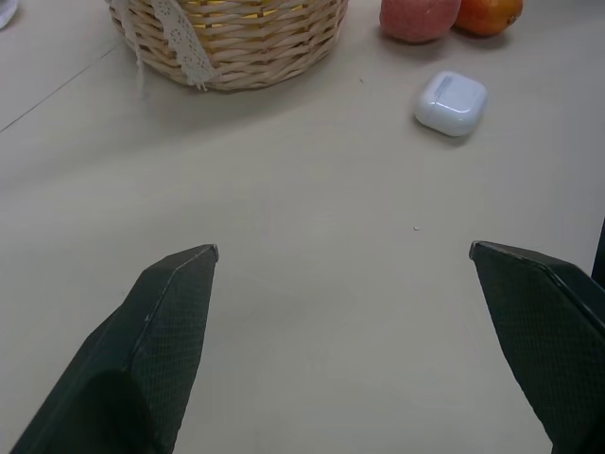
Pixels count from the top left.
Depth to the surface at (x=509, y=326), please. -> Around 8 cm
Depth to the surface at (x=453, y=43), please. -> Around 32 cm
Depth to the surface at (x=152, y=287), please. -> Around 7 cm
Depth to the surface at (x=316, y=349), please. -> Around 17 cm
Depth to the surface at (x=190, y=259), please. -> Around 8 cm
